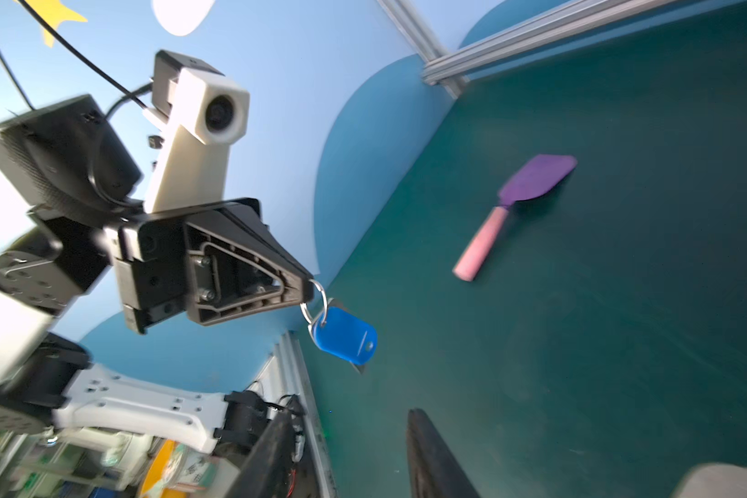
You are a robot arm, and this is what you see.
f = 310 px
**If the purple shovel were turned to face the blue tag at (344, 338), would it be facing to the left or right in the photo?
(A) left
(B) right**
A

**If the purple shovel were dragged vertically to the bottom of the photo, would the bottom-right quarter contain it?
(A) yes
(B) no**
A

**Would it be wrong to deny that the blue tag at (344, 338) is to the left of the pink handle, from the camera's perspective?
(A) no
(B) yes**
B

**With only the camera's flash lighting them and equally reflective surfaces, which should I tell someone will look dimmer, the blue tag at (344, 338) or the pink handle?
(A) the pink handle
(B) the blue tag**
A

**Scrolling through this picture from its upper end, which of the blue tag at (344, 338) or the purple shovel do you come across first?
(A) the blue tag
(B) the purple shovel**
B

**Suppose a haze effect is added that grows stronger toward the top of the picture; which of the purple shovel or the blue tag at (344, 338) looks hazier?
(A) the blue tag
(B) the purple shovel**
B

